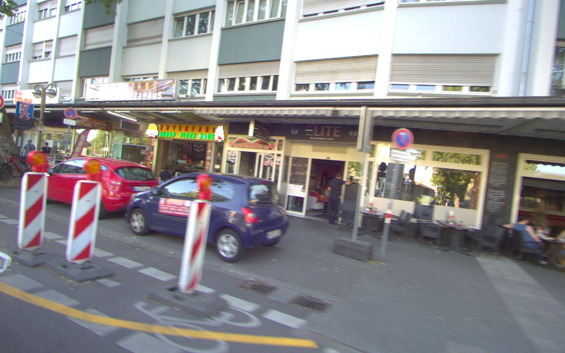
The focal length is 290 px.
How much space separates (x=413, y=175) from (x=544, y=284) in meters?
9.36

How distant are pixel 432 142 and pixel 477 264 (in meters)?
3.79

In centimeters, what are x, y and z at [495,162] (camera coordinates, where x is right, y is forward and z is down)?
(633, 870, -63)

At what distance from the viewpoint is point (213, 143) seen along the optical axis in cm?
1302

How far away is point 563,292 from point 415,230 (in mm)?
3876

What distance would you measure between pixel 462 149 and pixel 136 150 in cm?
1633

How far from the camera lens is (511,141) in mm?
8659

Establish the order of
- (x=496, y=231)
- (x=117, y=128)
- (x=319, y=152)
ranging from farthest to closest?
(x=117, y=128) → (x=319, y=152) → (x=496, y=231)

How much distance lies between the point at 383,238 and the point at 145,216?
261 inches

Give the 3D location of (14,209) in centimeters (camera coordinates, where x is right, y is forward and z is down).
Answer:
(-688, 742, 61)

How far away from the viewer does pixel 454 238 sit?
8.92 metres

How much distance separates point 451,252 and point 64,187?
10.5 meters

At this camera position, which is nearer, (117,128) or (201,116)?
(201,116)

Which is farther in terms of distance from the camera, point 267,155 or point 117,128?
point 117,128

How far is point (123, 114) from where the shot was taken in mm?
13985

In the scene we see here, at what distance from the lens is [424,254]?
24.4 ft

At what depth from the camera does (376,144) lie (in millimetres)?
9672

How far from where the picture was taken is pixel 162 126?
14.3 meters

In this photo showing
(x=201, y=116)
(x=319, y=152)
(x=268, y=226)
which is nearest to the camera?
(x=268, y=226)

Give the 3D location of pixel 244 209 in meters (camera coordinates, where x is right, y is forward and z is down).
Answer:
(-0.69, 5.03, 0.43)

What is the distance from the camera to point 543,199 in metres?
12.9

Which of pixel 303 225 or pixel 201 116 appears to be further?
pixel 201 116

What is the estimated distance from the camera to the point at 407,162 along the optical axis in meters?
6.00
